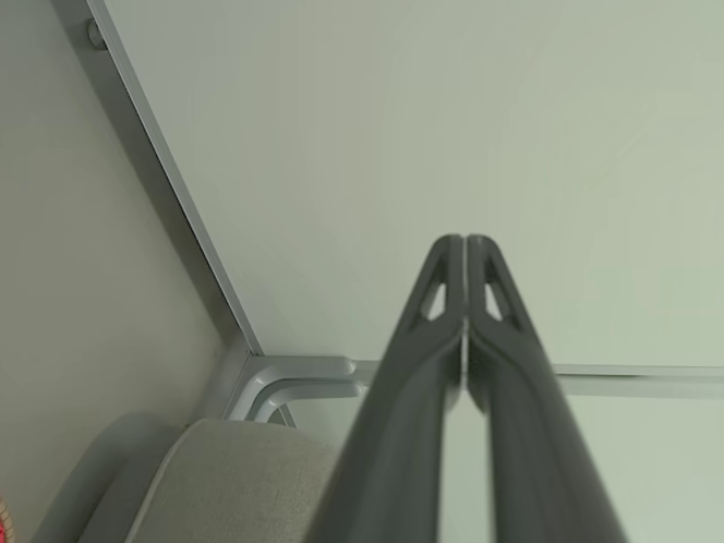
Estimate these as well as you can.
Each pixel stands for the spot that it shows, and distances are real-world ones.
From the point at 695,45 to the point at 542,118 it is 17.1 centimeters.
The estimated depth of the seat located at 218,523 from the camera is 61.8 centimeters.
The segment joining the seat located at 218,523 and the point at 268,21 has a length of 54.3 centimeters.
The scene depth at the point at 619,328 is 76.6 centimeters.
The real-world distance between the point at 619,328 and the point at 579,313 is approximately 7.0 centimeters.
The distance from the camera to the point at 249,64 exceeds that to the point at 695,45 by 14.7 centimeters.
